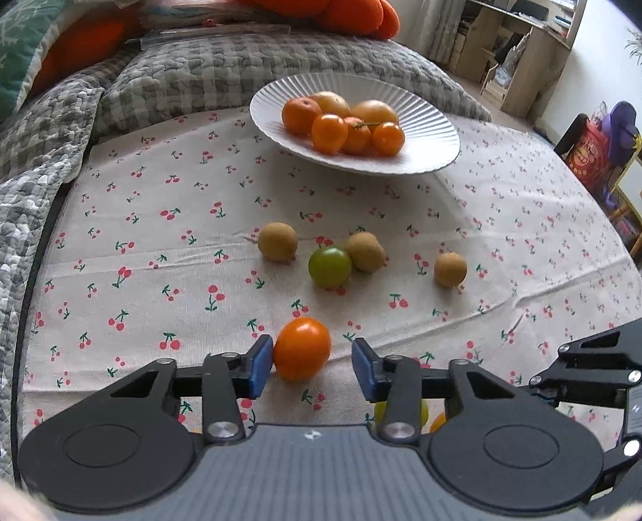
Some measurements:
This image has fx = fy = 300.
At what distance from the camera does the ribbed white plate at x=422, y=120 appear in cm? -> About 28.9 centimeters
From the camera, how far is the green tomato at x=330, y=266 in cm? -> About 18.6 centimeters
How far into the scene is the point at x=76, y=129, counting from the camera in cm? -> About 22.4 centimeters
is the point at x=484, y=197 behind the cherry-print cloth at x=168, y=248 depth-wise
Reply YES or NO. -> YES
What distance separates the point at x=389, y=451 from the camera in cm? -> About 5.3 centimeters
